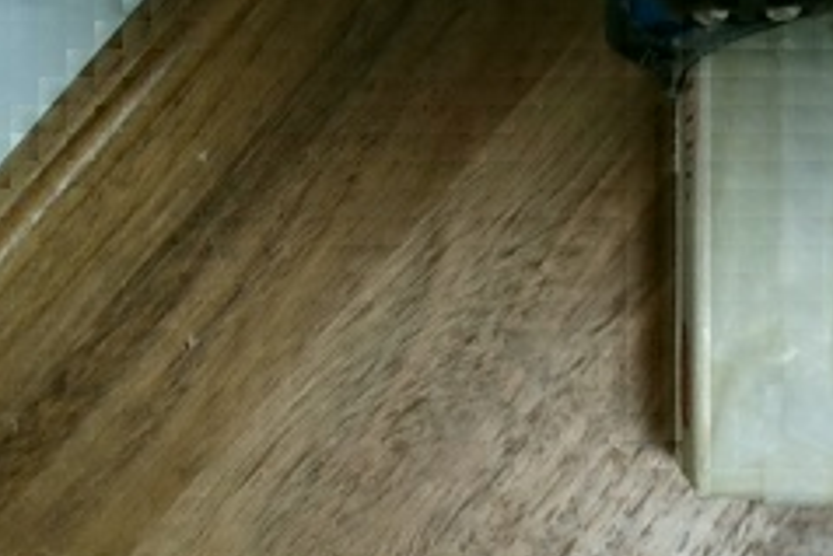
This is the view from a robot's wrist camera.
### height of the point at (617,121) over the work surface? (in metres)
0.000m.

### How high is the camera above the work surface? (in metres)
0.200m.

